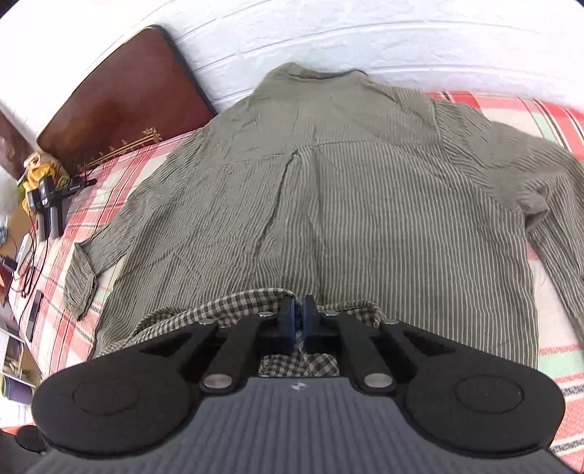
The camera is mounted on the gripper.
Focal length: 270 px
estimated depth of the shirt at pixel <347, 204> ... 25 cm.
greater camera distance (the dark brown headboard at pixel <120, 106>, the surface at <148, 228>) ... The dark brown headboard at pixel <120, 106>.
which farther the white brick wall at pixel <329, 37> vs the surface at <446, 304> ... The white brick wall at pixel <329, 37>.
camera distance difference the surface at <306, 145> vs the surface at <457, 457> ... 27 cm.
